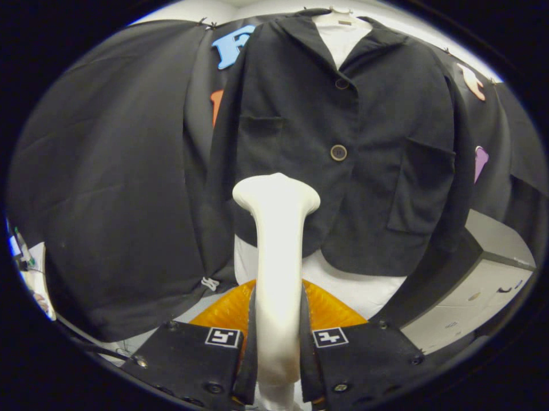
From the camera's viewpoint, the farther of point <406, 100> and point <202, 238> is point <202, 238>.
The direct distance between point <131, 254> and point <325, 129> works out to 103 cm.
The camera sees point <325, 129> at a depth of 23 cm.
From the viewpoint of this photo, point <131, 254> is 70 cm away.
